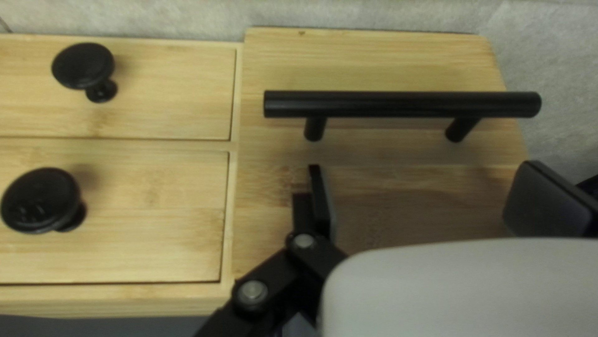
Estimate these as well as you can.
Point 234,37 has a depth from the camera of 22.6 cm.
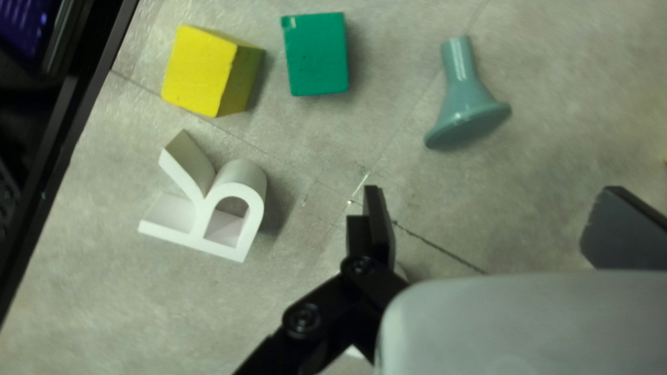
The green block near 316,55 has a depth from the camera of 19.5 cm.
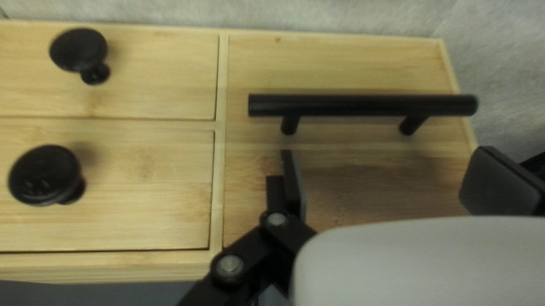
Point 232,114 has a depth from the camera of 18.6 cm.
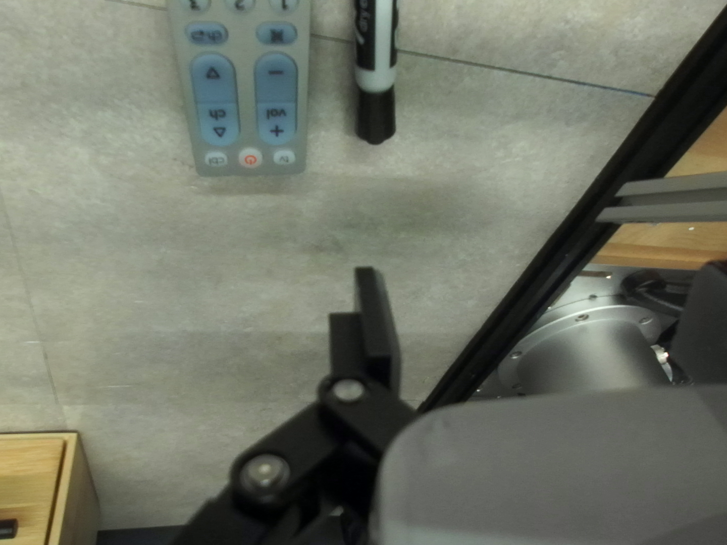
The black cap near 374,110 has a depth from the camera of 22.5 cm.
